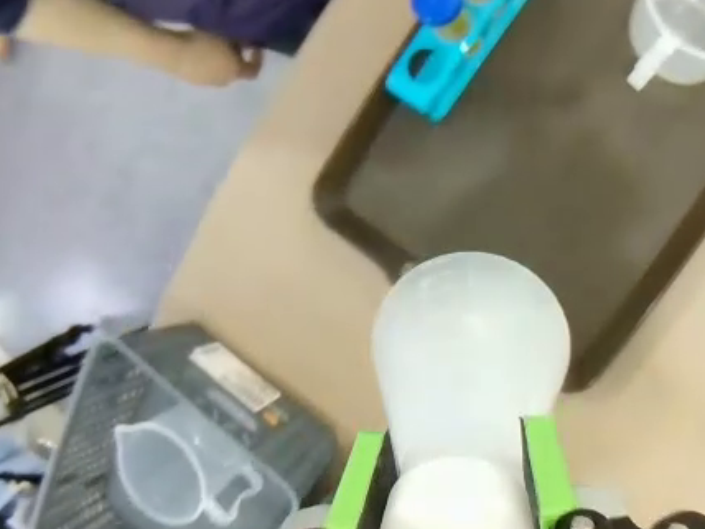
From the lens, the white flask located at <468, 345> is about 18.3 cm away.
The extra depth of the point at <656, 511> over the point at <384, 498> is 33.6 cm.
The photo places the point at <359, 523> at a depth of 11.4 cm.
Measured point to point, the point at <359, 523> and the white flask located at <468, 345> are 8.2 cm apart.
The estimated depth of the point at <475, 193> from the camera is 48.7 cm.
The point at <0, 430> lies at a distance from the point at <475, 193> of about 198.0 cm.
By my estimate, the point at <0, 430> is 179.7 cm from the camera.
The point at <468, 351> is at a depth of 18.1 cm.
